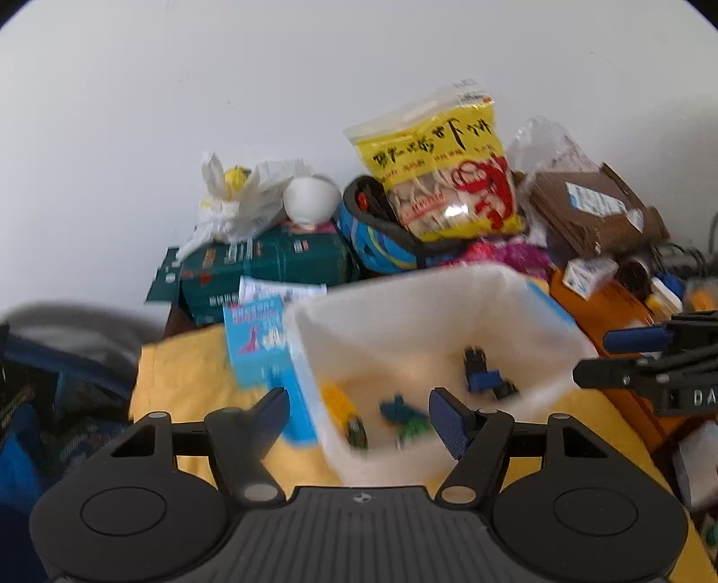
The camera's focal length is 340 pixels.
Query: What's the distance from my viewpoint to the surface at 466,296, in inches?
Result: 15.5 in.
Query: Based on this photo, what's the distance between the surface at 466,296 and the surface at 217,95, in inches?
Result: 20.5 in.
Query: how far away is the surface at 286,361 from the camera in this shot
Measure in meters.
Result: 0.392 m.
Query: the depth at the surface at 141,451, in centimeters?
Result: 7.5 cm.
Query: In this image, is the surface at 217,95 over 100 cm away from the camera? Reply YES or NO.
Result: NO.
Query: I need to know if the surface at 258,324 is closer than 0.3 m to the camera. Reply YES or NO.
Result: NO.
